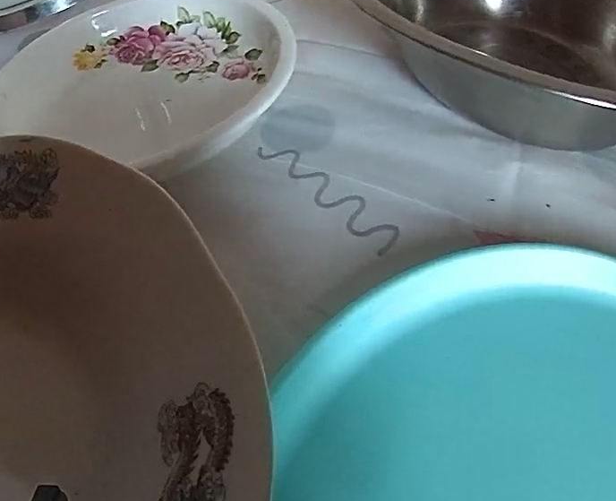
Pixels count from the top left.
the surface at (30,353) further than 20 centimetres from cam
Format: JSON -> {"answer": false}
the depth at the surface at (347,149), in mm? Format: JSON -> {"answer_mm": 218}
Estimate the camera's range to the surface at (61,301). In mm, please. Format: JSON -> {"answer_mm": 137}
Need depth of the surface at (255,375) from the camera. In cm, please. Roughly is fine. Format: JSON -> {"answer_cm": 10}
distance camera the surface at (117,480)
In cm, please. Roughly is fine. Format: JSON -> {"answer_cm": 12}
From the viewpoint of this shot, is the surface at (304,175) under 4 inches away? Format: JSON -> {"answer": false}
